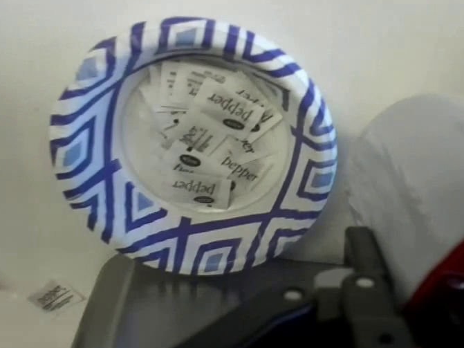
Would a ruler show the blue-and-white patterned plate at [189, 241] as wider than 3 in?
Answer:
yep
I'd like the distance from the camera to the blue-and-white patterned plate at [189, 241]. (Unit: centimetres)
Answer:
It's about 31 cm away.
